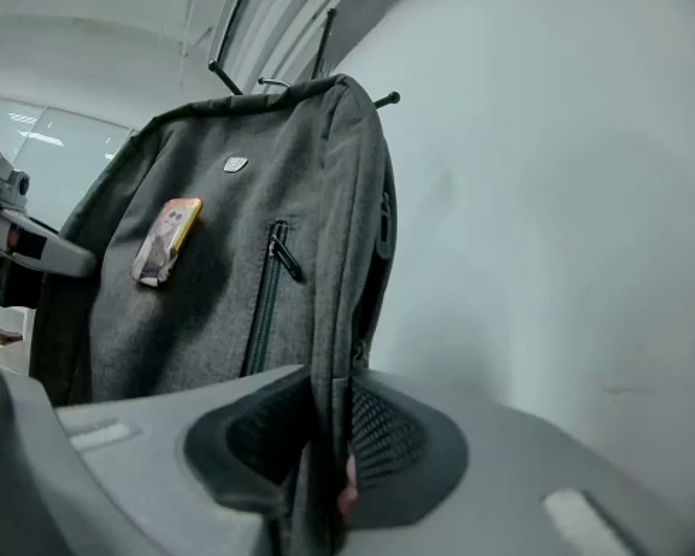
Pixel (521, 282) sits 24.3cm from the camera.
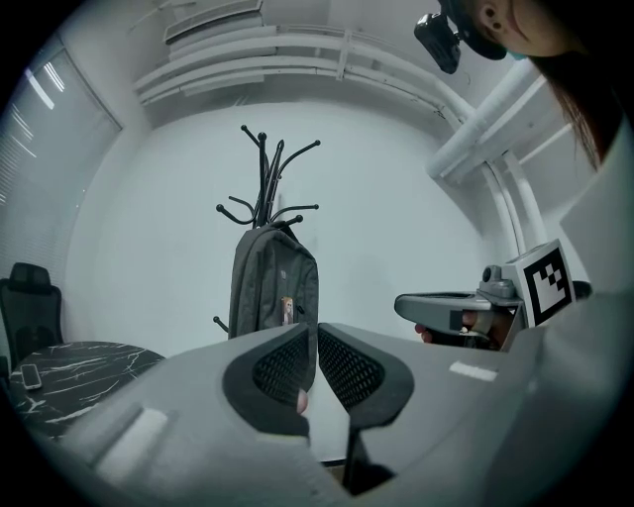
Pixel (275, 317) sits 29.4cm from the camera.
